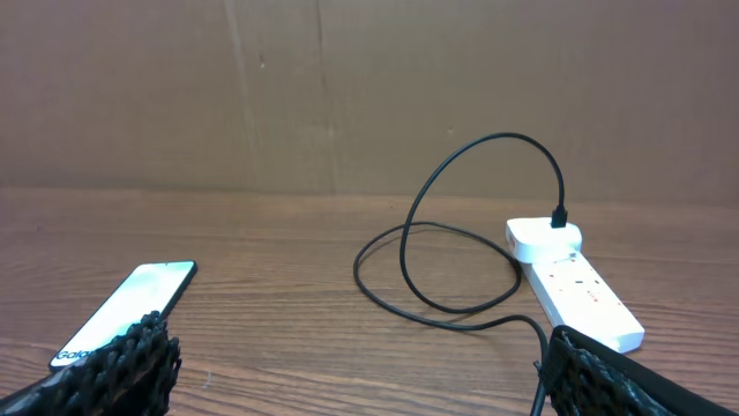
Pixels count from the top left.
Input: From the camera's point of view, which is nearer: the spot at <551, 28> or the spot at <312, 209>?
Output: the spot at <551, 28>
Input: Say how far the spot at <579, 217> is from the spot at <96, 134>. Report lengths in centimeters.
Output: 85 centimetres
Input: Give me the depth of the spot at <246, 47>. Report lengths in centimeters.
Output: 58 centimetres
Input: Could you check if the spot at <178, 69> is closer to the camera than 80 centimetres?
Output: yes
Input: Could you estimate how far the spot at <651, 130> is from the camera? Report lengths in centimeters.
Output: 53 centimetres
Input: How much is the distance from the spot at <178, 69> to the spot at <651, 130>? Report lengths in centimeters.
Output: 73 centimetres
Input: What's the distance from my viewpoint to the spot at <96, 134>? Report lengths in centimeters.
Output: 70 centimetres
